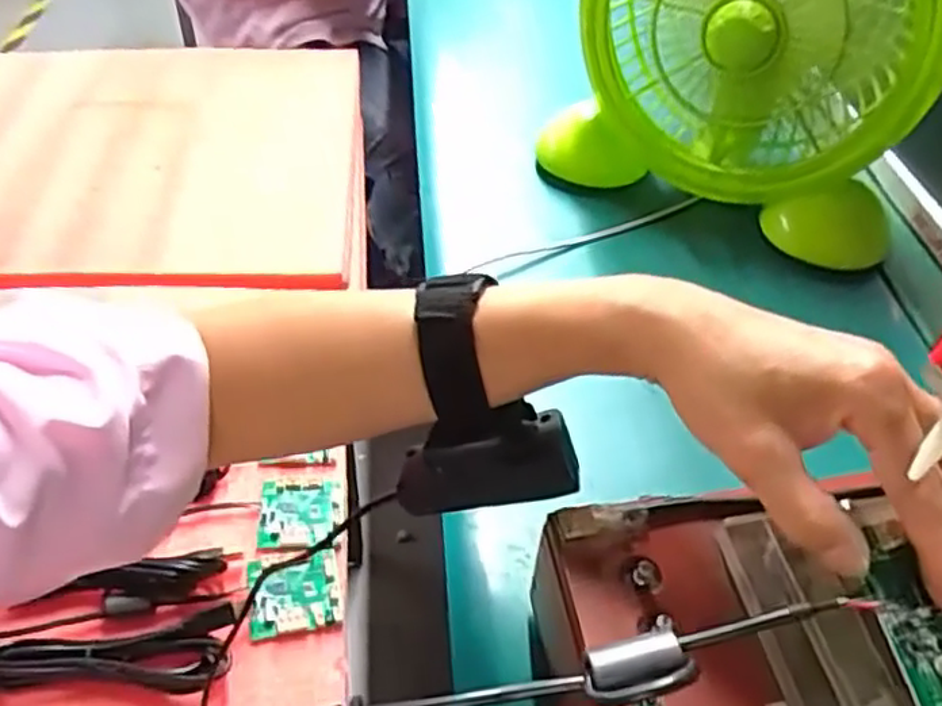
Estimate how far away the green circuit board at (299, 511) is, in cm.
59.4
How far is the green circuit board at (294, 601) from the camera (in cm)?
54.3
